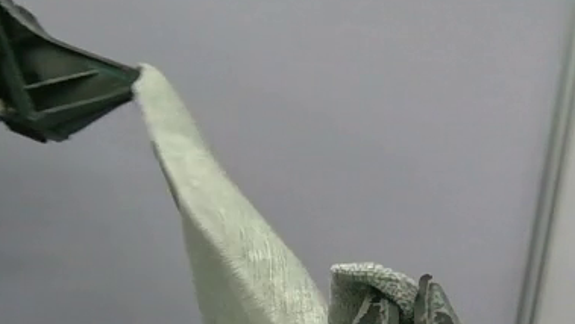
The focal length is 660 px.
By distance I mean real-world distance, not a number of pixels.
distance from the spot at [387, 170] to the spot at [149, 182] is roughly 12.9 inches
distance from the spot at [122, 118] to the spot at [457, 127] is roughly 18.6 inches
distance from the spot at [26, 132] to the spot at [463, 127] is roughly 25.8 inches
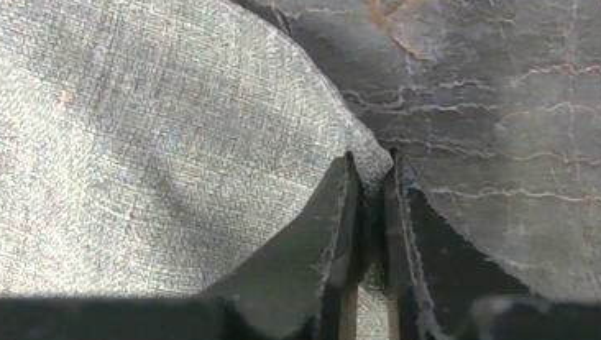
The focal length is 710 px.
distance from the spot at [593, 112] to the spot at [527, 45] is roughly 0.8 inches
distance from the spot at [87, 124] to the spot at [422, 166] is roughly 2.8 inches
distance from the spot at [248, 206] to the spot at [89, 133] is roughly 1.4 inches
